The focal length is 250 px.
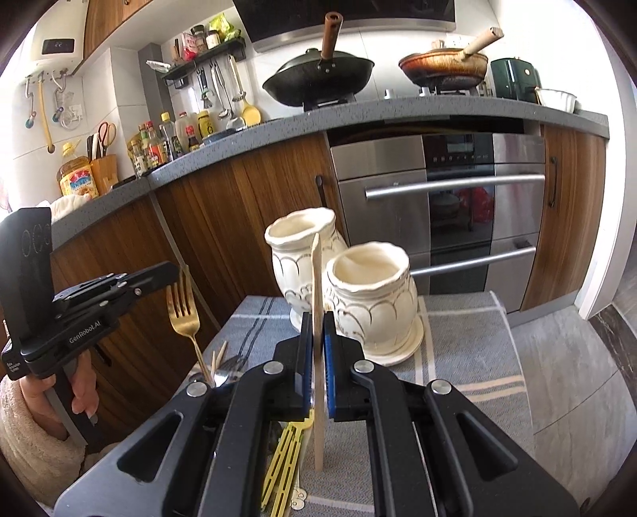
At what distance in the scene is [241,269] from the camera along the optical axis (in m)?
0.638

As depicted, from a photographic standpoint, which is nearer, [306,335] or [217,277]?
[306,335]

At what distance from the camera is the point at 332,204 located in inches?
20.83

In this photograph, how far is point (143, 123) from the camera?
0.704 m

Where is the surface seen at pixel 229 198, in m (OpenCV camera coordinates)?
(-0.203, -0.146, 0.539)

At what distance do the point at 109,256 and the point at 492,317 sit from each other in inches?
27.34

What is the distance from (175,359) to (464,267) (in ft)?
2.555

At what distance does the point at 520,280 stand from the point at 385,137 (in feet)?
2.043

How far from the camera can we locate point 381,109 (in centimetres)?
39.3

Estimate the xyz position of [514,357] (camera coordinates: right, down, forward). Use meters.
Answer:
(0.230, 0.112, 0.197)

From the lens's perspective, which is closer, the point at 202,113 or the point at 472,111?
the point at 472,111

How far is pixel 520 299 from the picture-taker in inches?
24.55

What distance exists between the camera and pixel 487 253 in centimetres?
55.5

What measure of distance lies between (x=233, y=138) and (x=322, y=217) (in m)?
0.316

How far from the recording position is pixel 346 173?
49.3 centimetres

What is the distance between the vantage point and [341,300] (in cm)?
22.6

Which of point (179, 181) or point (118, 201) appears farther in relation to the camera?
point (179, 181)

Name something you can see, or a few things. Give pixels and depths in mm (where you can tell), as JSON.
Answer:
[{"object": "cream ceramic double-pot holder", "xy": [358, 294], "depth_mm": 207}, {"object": "grey striped cloth", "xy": [458, 338], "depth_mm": 251}, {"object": "wooden spatula", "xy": [317, 302]}, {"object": "gold fork", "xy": [185, 314], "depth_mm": 171}, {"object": "steel oven", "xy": [446, 207], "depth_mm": 507}, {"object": "spoon", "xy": [229, 368], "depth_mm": 301}]
